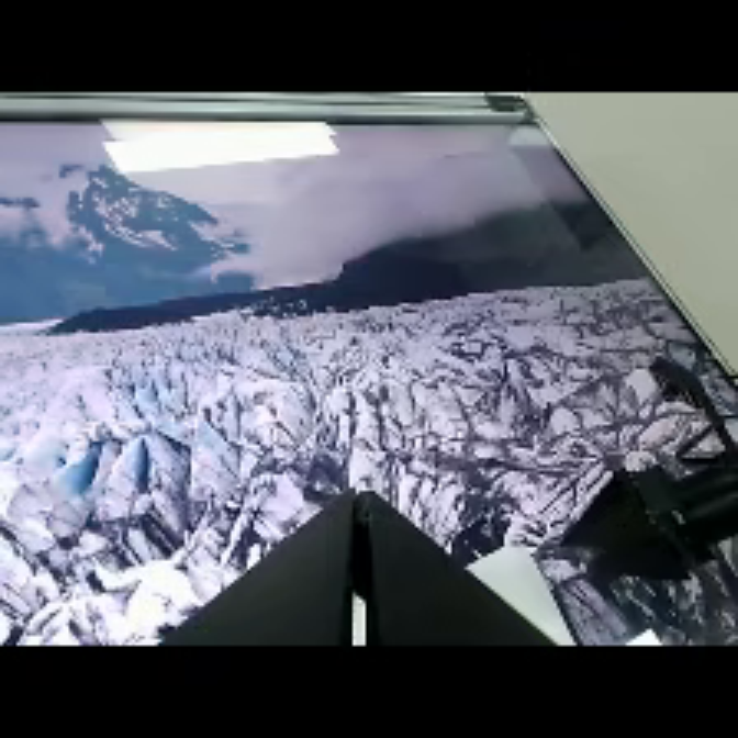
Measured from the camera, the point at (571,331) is 1054 millimeters away.
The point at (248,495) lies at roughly 721 millimeters from the camera.
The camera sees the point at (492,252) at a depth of 1081 millimeters.
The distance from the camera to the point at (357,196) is 1032 millimeters.
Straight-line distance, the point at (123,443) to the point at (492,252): 598 millimeters.
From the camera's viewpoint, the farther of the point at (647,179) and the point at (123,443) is the point at (647,179).
